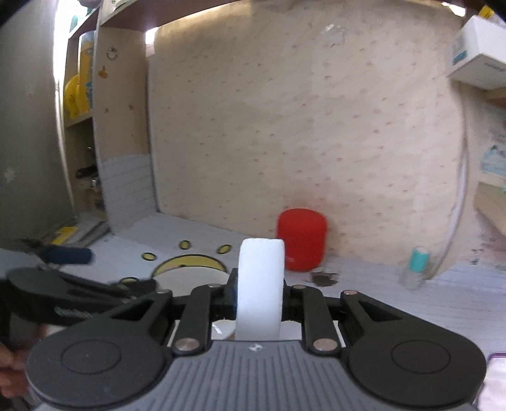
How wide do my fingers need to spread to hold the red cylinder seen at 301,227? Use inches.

around 3.2 inches

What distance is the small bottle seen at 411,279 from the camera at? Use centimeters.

around 32.6 centimeters

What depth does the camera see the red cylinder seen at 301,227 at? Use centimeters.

around 37.5 centimeters

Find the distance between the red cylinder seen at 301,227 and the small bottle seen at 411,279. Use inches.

around 8.6 inches

